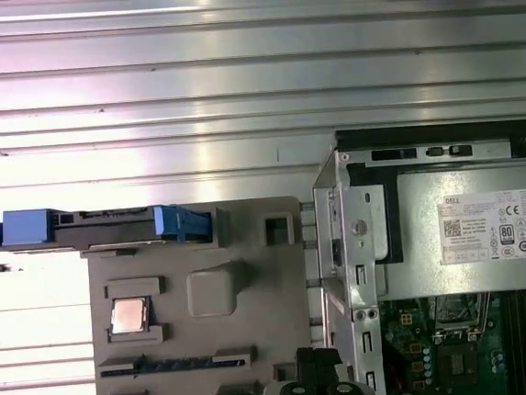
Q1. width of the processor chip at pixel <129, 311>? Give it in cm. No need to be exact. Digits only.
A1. 3

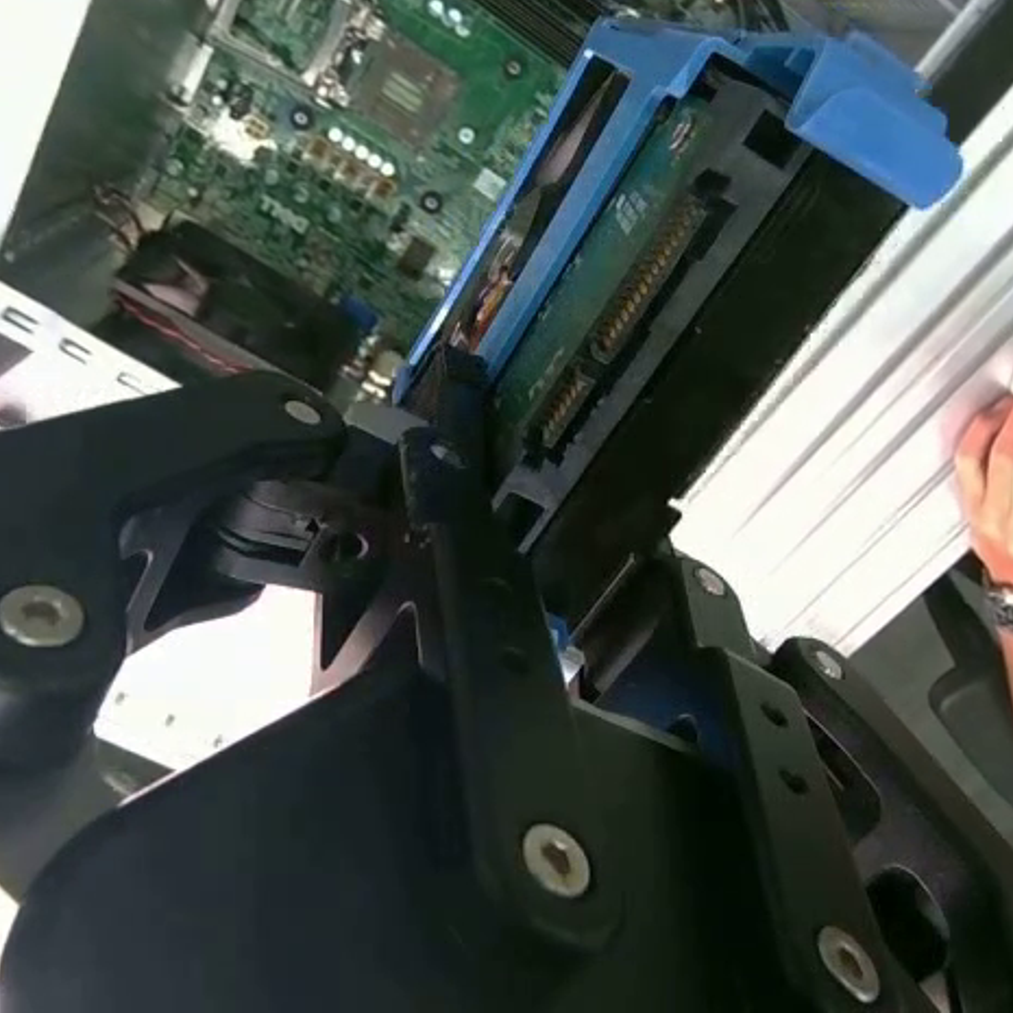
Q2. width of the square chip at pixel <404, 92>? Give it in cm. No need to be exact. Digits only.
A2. 4

